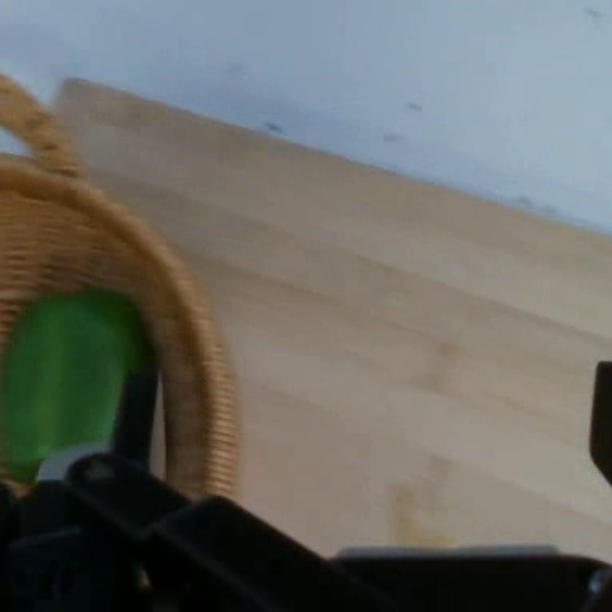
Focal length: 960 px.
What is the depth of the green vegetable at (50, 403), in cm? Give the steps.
Actual size ~ 8.4 cm
Endpoints: (15, 478), (104, 292)
Size in the image = sqrt((104 - 15)**2 + (478 - 292)**2) = 206 px
Depth = focal length * actual size / size in the image = 960 * 8.4 / 206 = 39.1 cm
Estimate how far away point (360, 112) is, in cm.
47.8
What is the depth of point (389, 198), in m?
0.45
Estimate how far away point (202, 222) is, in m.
0.47
